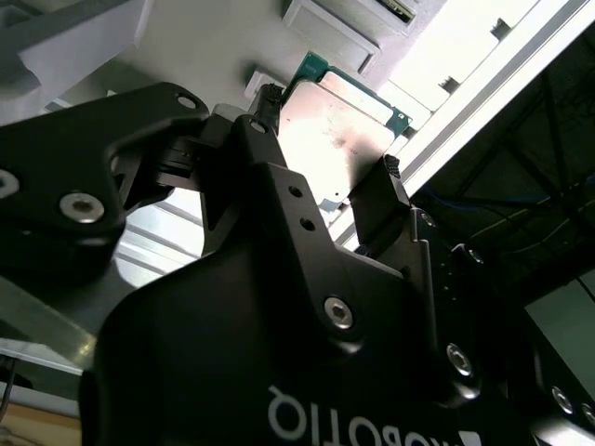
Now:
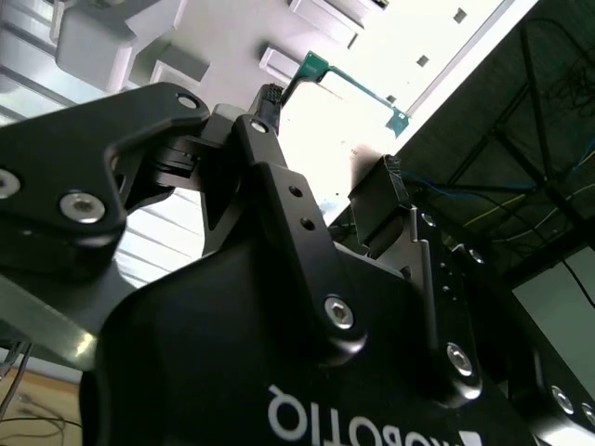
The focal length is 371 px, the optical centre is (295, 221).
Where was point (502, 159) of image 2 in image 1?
[512, 169]
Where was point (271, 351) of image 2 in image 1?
on the gripper
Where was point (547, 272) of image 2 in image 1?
[560, 290]
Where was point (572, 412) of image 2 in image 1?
on the gripper
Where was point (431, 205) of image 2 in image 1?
[437, 217]
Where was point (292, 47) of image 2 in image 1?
[285, 70]
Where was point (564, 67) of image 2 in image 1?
[580, 73]
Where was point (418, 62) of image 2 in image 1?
[445, 88]
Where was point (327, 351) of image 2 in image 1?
on the gripper
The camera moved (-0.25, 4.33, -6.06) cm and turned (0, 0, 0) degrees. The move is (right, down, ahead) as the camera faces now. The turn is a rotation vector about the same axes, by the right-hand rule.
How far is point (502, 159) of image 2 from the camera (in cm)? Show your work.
In image 1: (512, 169)
Lens distortion: small
Without the rotation = (512, 169) rotated by (0, 0, 0) degrees = (512, 169)
Parallax in x = 512 - 502 = 10 px
Pixels from centre = 512 - 295 = 217 px
Depth = (focal length * move right - pixels from centre * move ahead) / parallax = (371 * (-0.25) - 217 * (-6.06)) / 10 = (-92.75 - (-1315.02)) / 10 = 1222.27 / 10 = 122.2 cm
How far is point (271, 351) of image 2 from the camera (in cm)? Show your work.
In image 1: it moves with the camera, so can't triangulate
Depth by eye ≈ 6.6 cm
